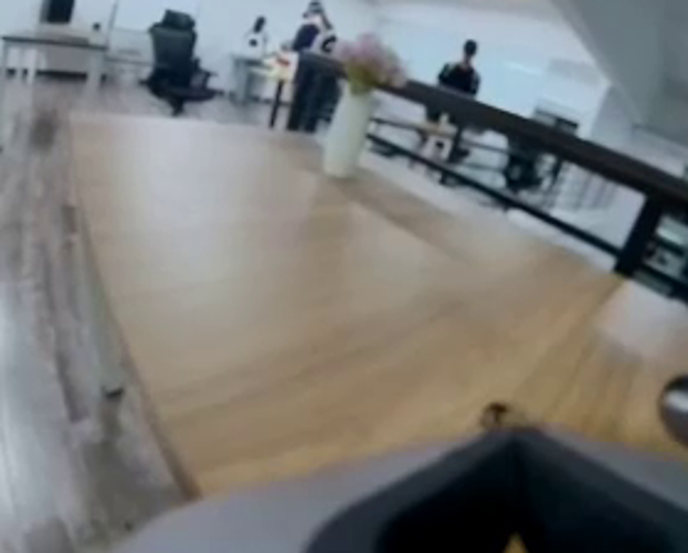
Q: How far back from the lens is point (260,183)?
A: Approximately 63.4 cm.
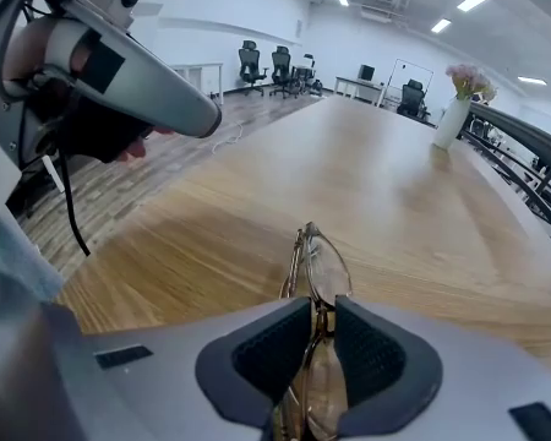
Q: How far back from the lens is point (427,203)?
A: Approximately 20.7 cm.
